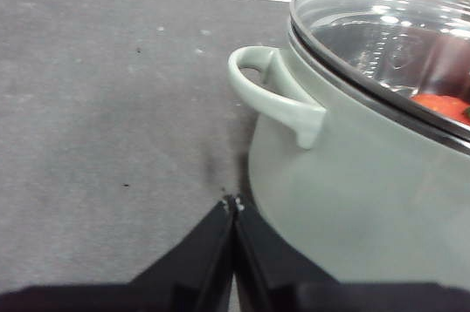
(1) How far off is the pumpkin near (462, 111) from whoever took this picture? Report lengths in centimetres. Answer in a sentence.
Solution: I'd say 28 cm.
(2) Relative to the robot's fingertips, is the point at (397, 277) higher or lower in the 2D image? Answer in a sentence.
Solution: In the 2D image, the point at (397, 277) appears lower than the robot's fingertips.
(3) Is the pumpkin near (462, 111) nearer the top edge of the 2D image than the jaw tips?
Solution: Yes.
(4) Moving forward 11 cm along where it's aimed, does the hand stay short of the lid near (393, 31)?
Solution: Yes.
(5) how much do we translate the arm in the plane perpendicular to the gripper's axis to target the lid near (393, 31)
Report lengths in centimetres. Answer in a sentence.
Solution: Move 13 cm right and 3 cm up.
